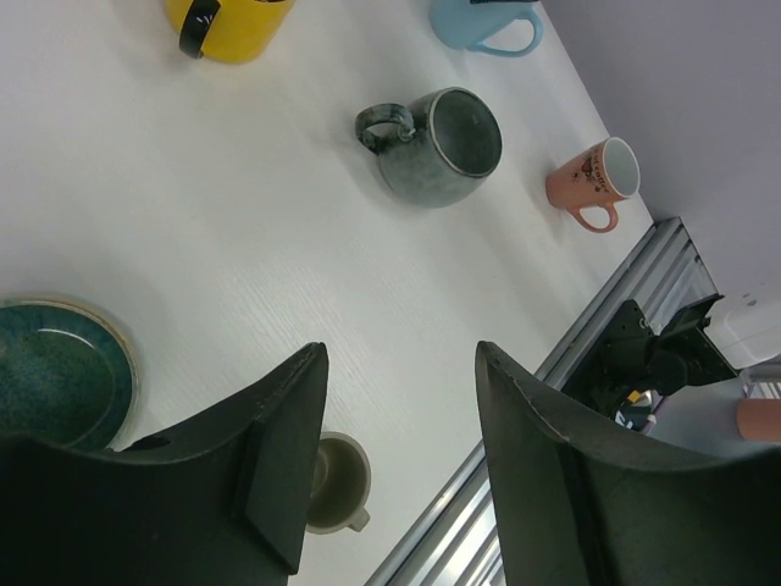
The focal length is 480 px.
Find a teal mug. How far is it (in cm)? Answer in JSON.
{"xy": [461, 23], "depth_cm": 49.3}
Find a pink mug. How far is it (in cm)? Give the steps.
Pixel: (601, 177)
Endpoints: (578, 156), (618, 217)
Size in the image = √((618 − 578)² + (217 − 156)²) = 73 px
Real size ≈ 8.2 cm
Distance = focal length × real size / size in the image = 480 × 8.2 / 73 = 53.9 cm
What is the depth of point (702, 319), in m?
0.468
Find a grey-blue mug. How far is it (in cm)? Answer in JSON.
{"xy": [441, 151], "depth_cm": 38.1}
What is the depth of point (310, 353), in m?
0.134
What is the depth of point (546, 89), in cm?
61.3
